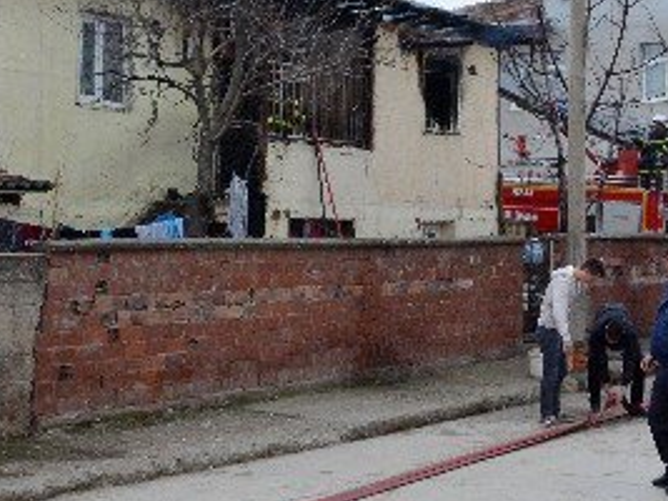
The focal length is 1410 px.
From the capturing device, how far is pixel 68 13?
1828 centimetres

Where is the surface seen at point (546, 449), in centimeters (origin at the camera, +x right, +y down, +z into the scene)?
(185, 172, 1225)

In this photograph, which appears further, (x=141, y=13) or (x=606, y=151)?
(x=606, y=151)

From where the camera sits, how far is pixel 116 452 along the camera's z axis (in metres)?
11.1

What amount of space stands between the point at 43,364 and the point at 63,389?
1.03 feet

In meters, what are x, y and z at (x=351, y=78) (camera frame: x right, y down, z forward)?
(0.28, -2.69, 22.01)

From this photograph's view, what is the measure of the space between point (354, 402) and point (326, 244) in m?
1.74

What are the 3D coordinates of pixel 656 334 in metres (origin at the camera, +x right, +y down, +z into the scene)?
(2.43, 0.63, 10.53)

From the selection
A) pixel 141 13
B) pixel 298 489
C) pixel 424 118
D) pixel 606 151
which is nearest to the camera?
pixel 298 489

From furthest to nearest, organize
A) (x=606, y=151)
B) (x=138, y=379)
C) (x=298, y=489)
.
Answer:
1. (x=606, y=151)
2. (x=138, y=379)
3. (x=298, y=489)

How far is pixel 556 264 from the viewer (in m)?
19.1

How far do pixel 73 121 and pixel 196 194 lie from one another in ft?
6.34

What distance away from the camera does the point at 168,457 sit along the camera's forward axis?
1098 cm

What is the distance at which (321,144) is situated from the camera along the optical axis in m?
21.2

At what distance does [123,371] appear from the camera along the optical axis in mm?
12389

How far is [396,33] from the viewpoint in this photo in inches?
887

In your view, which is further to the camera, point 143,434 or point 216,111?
point 216,111

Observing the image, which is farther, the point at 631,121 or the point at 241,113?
the point at 631,121

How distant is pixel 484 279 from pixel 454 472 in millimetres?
6942

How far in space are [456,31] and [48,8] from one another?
755 cm

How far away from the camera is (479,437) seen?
42.1 feet

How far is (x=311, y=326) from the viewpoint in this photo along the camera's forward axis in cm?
1469

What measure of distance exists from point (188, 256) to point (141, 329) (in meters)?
0.92
